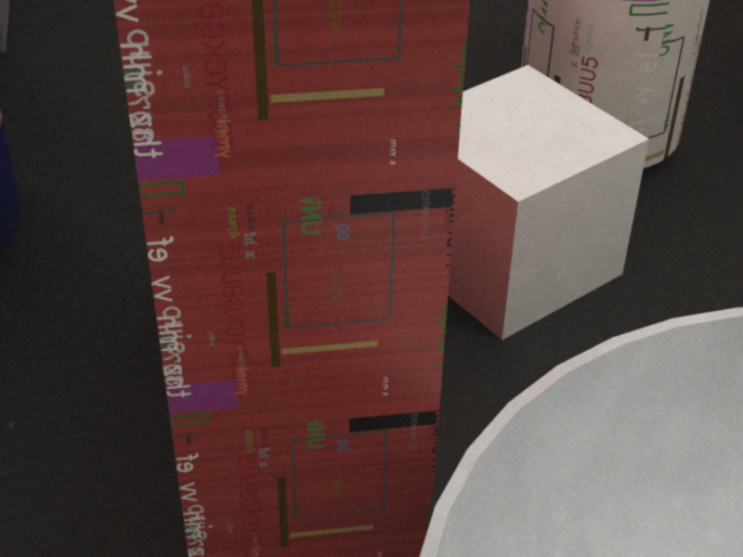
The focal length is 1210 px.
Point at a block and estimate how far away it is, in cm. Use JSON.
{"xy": [539, 200], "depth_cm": 37.4}
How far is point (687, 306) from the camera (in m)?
0.419
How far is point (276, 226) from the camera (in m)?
0.221
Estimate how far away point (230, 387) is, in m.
0.246
